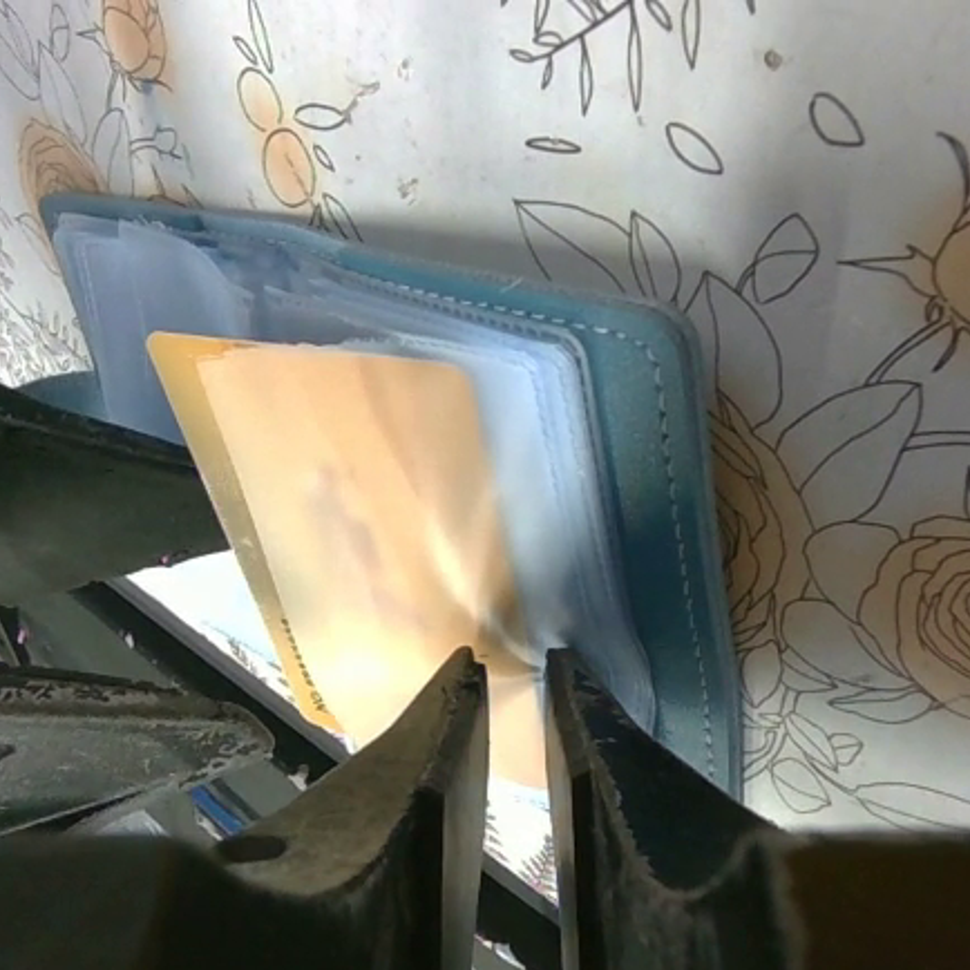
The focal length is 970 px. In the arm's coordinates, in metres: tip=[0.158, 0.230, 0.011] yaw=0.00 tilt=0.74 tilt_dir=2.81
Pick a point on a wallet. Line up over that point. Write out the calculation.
Wallet: pixel (575, 358)
Spot straight below the gripper: (518, 666)
Error right in the picture ≈ 0.010 m
Error up in the picture ≈ 0.055 m
Picture right, in the arm's axes = (cos(yaw), sin(yaw)) = (cos(0.00), sin(0.00)) = (1.000, 0.000)
Picture up, in the arm's axes = (-sin(yaw), cos(yaw)) = (0.000, 1.000)
Move = error right * picture right + error up * picture up = 0.010 * (1.000, 0.000) + 0.055 * (0.000, 1.000) = (0.010, 0.055) m
Target = tip + move = (0.158, 0.230) + (0.010, 0.055) = (0.168, 0.285) m
Length of the move = sqrt(0.010^2 + 0.055^2) = 0.056 m
Lined up before the move (within 0.02 m)? 0.056 >= 0.02, so no
